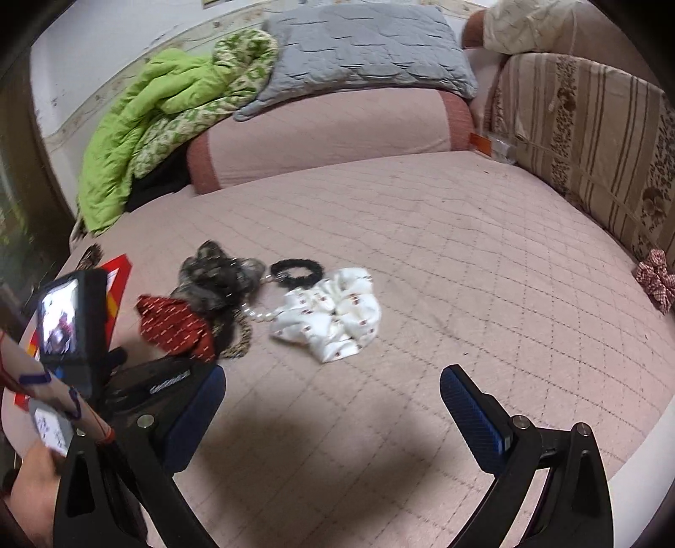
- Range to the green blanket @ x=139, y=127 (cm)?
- ~50.6cm
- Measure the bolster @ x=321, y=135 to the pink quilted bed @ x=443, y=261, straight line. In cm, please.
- ~47.1cm
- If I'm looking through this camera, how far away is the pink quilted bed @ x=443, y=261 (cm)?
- ~26.3cm
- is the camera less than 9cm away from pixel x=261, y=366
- no
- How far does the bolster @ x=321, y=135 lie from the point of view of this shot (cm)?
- ~54.6cm
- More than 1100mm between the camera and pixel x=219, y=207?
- no
